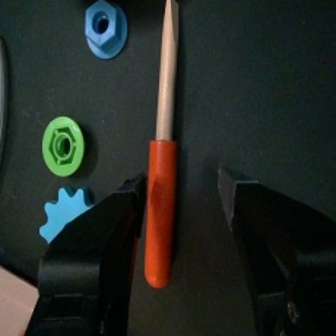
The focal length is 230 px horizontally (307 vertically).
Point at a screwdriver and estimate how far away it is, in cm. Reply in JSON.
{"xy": [160, 158], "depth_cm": 14.5}
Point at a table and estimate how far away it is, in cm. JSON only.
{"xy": [269, 70], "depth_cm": 14.9}
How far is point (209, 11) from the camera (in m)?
0.16
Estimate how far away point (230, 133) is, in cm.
15.3
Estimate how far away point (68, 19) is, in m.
0.18
